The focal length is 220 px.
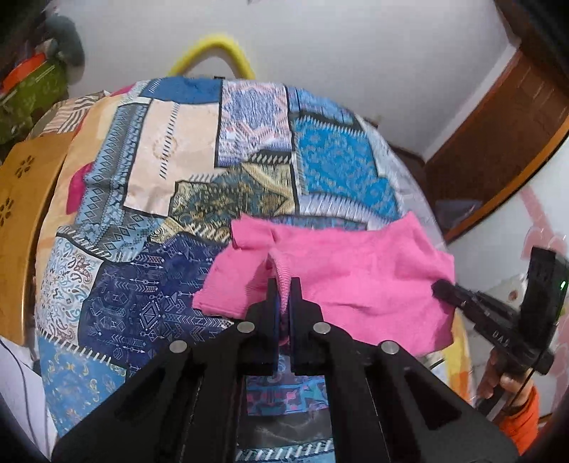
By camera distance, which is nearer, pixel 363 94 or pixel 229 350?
pixel 229 350

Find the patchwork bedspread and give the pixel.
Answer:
(171, 185)

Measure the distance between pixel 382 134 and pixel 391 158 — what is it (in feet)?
4.382

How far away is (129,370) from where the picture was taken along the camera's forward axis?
155 millimetres

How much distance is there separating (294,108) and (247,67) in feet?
2.703

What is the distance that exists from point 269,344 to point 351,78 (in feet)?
5.149

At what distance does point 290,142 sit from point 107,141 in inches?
14.95

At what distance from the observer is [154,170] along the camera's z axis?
347 millimetres

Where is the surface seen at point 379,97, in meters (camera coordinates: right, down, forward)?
(0.706, -0.987, 1.304)

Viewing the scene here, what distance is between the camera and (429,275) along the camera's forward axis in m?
0.191

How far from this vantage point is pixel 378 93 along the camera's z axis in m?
1.269

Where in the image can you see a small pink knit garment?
(349, 271)

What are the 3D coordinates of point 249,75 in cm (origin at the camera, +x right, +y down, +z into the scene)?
(-20.6, -89.4, 103.4)

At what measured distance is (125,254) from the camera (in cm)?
23.8

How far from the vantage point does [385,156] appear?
23.13 inches

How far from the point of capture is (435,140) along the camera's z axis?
1.763 m

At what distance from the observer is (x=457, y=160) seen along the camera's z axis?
1531 millimetres

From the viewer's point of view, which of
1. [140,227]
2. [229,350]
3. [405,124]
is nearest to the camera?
[229,350]

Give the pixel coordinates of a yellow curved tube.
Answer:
(213,46)

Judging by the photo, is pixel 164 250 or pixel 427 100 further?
pixel 427 100

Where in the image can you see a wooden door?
(498, 118)

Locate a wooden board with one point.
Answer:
[21,199]
